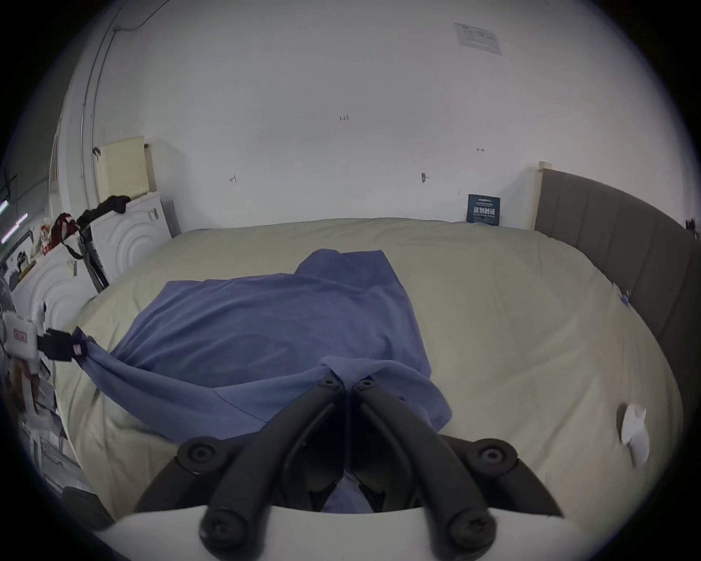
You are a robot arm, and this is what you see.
**The surface at <186, 243> is how far from the camera, in cm? Use a full sentence.**
The distance between the lens and the surface at <186, 243> is 83.0 cm.

**What is the distance between the camera and the surface at <202, 186>, in cm? Use a full sentence.**
Seen from the camera, the surface at <202, 186> lies at a depth of 97.2 cm.

**From this vantage point, how far off is the surface at <448, 343>, in cm? Use a full sentence.**
The surface at <448, 343> is at a depth of 27.4 cm.

**Please tell me the depth of the surface at <328, 261> as seen from the camera. Use cm. Use a full sentence.**
The estimated depth of the surface at <328, 261> from the camera is 41.6 cm.

**Estimate the camera's range to the surface at <503, 140>. Use cm. Use a full sentence.**
The distance between the camera and the surface at <503, 140> comes out to 63.0 cm.

**Work out how far the surface at <250, 262> is from the camera's viewpoint. Use cm. Use a full sentence.**
In camera coordinates, the surface at <250, 262> has a depth of 55.4 cm.

**Looking at this photo, what's the depth of the surface at <305, 247>, in cm? Use a full sentence.**
The camera sees the surface at <305, 247> at a depth of 62.1 cm.

